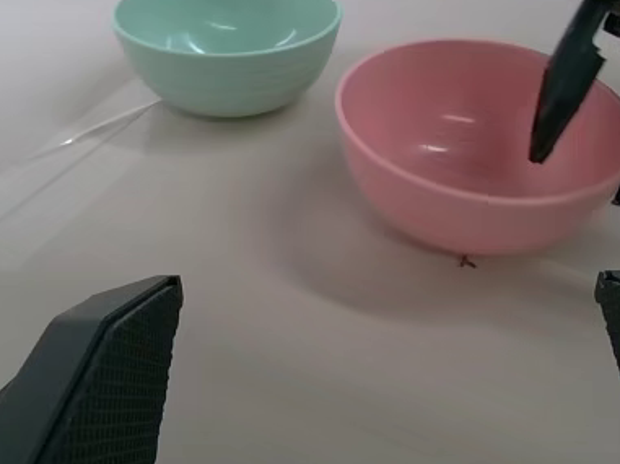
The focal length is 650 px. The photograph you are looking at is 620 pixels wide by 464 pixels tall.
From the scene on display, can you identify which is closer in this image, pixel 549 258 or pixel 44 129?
pixel 549 258

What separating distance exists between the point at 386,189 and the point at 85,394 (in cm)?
20.7

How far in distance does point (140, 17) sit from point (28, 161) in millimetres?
130

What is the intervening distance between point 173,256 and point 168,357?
0.668 feet

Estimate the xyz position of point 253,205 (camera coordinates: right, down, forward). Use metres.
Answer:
(-0.028, -0.013, 0.324)

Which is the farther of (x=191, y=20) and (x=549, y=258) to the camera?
(x=191, y=20)

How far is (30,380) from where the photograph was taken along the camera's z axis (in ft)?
0.22

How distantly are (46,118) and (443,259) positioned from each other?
0.26m

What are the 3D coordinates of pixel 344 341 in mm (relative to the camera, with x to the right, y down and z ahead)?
(14, 43, 253)

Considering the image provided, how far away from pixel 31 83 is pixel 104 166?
0.399 ft

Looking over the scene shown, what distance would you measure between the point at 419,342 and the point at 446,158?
0.404 feet

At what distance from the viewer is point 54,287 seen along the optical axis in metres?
0.28

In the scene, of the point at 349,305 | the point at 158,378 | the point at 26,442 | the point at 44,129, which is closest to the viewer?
the point at 26,442

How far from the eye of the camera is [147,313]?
0.09 m

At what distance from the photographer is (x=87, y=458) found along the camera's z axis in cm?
6.7

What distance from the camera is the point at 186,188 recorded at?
0.34m

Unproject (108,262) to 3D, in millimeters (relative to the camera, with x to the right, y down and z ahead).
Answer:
(-92, 14, 295)

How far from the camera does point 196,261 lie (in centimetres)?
29.3

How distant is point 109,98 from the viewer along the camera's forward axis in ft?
1.36

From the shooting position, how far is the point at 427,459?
0.21 meters

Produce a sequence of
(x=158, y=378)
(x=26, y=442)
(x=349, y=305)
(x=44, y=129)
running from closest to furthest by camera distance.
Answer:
(x=26, y=442) → (x=158, y=378) → (x=349, y=305) → (x=44, y=129)

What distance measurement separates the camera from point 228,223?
314 mm
